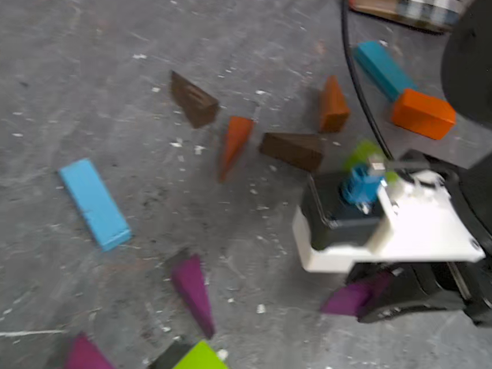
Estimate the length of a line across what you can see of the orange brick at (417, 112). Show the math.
Physical size: about 7.0 cm
Edge pixels: (394, 104), (453, 125)
Apparent size = sqrt((453 - 394)^2 + (125 - 104)^2) = 63 px
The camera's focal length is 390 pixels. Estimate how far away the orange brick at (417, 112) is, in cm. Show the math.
Depth = focal length * physical size / apparent size = 390 * 7.0 / 63 = 43.3 cm
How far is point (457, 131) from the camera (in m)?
0.467
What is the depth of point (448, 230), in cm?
20.4
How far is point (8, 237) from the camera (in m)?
0.340
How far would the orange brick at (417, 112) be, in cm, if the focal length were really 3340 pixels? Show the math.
Depth = focal length * physical size / apparent size = 3340 * 7.0 / 63 = 371.1 cm
